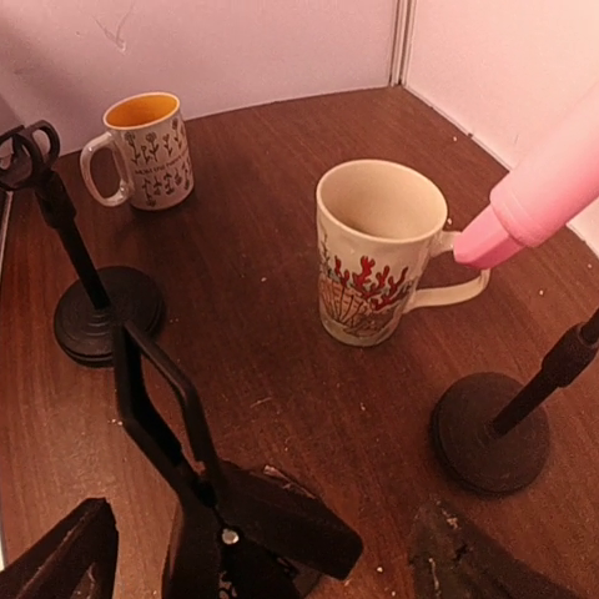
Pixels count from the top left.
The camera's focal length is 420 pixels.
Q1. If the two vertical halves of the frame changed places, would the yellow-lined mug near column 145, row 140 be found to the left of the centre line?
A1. no

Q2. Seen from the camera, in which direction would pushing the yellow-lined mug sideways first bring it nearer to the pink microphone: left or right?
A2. right

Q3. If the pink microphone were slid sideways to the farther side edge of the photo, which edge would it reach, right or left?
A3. left

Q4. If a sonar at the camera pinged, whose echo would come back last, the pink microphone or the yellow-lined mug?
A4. the yellow-lined mug

